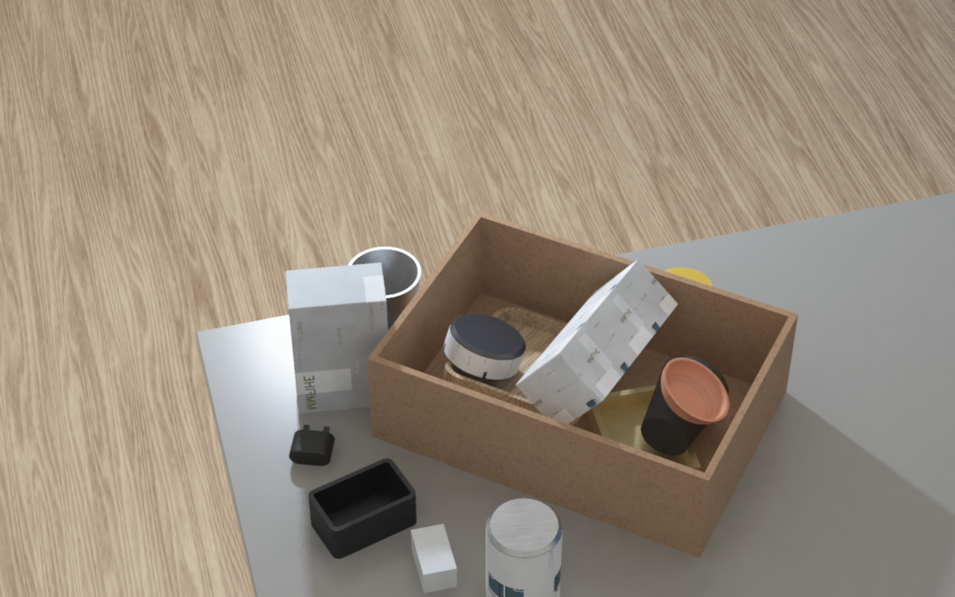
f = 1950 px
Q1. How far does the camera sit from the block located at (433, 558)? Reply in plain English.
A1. The camera is 1.95 m from the block located at (433, 558).

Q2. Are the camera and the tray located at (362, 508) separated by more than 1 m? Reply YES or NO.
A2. YES

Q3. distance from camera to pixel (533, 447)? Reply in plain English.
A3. Looks like 1.99 m.

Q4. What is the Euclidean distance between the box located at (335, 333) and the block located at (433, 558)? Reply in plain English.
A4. Approximately 0.27 m.

